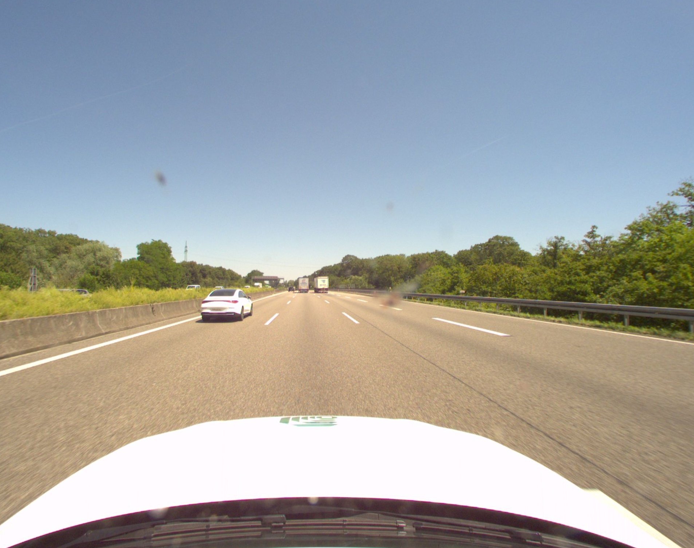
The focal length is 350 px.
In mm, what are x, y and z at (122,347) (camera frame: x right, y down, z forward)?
(-5886, 1889, 8517)

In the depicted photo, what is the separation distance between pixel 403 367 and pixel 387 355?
1.16 meters

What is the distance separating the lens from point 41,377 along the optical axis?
547 centimetres

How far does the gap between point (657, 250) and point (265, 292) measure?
5182cm

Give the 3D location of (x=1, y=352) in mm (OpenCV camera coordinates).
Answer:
(-7796, 1753, 7009)

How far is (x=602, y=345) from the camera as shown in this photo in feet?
31.2

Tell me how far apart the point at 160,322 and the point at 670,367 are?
656 inches

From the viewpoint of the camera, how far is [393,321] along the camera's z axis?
1516 centimetres

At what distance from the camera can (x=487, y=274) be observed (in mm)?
28968

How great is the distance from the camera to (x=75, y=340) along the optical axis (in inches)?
373

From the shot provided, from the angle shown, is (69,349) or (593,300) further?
(593,300)

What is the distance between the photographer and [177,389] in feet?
16.6

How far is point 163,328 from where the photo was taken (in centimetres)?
1267

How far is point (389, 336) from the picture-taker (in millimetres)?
10675

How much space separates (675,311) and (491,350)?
6.64 metres

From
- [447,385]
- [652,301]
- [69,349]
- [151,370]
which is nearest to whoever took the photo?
[447,385]

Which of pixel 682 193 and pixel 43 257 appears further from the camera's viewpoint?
pixel 43 257

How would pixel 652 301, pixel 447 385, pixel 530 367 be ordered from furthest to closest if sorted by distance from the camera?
pixel 652 301, pixel 530 367, pixel 447 385

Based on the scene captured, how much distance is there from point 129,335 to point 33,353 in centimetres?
299

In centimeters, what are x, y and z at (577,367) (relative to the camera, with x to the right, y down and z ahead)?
(405, 167, 690)

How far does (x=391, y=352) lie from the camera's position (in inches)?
319

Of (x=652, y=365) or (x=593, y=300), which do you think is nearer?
(x=652, y=365)

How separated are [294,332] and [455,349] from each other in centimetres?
516
